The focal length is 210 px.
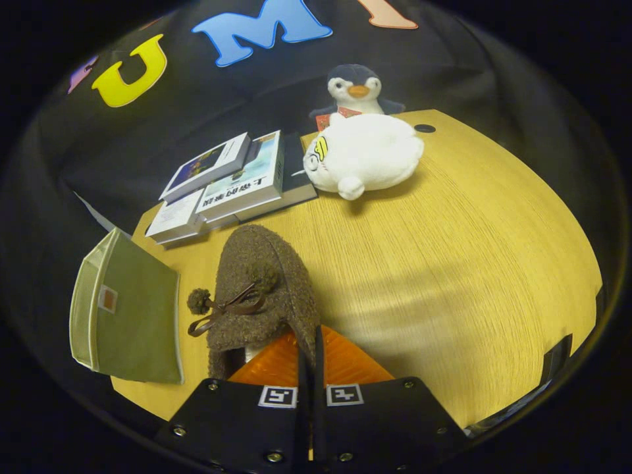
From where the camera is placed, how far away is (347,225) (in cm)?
31.9

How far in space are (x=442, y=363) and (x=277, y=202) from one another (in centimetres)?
36.6

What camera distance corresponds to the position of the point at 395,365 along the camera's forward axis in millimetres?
174

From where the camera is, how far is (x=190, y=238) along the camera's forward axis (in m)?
0.420

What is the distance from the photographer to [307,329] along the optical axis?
0.378ft

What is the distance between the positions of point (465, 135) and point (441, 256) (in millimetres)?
417

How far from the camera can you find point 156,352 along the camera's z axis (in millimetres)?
198

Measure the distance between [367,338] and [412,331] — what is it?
52 millimetres

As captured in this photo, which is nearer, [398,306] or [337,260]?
[398,306]

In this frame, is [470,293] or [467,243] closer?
[470,293]

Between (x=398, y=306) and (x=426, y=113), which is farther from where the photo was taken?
(x=426, y=113)

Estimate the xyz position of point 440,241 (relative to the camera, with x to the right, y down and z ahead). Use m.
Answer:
(0.171, 0.007, 0.254)

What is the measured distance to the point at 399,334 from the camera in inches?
7.81

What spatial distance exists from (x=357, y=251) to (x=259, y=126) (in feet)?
1.683

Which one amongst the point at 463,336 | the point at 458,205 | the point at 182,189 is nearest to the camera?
the point at 463,336

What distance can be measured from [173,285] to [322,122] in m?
0.451

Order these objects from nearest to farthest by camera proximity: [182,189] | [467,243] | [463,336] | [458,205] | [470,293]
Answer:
[463,336] → [470,293] → [467,243] → [458,205] → [182,189]

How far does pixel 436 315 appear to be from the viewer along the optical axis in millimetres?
197

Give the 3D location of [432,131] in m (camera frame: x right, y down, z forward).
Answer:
(0.293, -0.303, 0.408)

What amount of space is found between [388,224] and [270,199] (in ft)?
0.640

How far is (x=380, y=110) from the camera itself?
0.313 m

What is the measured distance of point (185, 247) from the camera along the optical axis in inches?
16.10

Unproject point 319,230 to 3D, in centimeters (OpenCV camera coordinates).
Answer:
(0.6, -1.1, 32.9)
